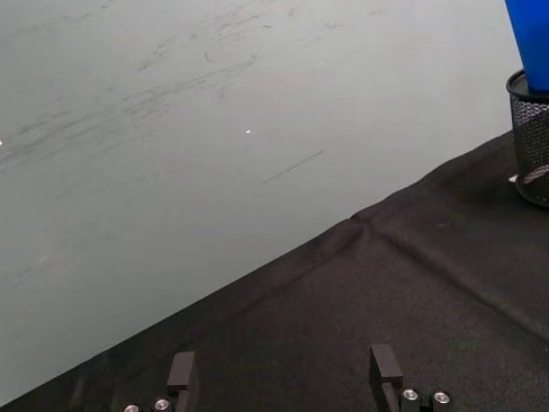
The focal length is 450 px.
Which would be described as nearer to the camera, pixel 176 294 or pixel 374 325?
pixel 374 325

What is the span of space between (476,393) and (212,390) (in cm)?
17.5

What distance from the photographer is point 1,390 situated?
68.6 cm

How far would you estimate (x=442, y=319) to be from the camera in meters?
0.304

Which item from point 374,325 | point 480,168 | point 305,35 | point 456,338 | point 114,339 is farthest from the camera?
point 114,339

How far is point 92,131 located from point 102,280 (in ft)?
0.765

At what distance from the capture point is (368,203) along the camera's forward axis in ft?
2.695

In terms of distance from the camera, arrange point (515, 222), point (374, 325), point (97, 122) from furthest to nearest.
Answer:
point (97, 122) → point (515, 222) → point (374, 325)

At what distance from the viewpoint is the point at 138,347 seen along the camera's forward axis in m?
0.393

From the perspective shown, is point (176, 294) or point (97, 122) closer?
point (97, 122)

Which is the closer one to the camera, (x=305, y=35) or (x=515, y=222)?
(x=515, y=222)

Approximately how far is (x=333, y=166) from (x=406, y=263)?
42.1 centimetres

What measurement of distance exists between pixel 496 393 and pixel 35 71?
1.975ft

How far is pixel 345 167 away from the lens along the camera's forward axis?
0.776m

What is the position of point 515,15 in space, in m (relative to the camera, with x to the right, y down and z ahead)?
(0.167, -0.132, 0.302)

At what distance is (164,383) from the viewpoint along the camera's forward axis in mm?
344

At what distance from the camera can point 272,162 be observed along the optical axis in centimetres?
72.2

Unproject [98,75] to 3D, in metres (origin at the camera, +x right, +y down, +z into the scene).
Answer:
(-0.239, -0.176, 0.588)

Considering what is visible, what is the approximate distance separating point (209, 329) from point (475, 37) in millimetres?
711

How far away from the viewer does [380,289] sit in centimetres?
34.8

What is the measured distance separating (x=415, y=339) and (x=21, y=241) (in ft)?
1.830

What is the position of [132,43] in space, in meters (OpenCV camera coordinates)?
(-0.194, -0.221, 0.590)

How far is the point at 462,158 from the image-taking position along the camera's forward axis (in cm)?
46.8
